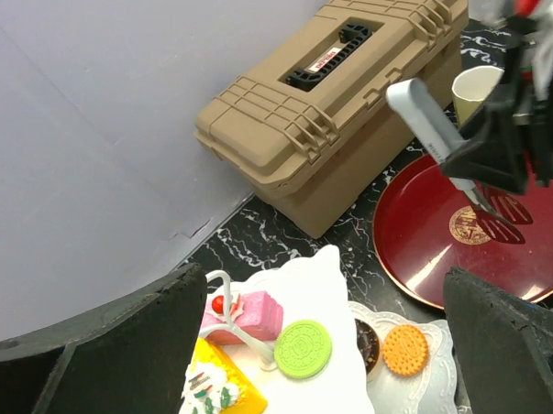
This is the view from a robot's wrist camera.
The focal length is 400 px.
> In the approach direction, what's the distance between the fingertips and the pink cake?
To be level with the pink cake, the gripper must still advance 2.3 inches.
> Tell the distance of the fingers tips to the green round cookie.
The green round cookie lies roughly 6.3 inches from the fingertips.
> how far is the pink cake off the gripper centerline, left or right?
Seen from the wrist camera, the pink cake is offset from the fingertips by 2.0 inches to the left.
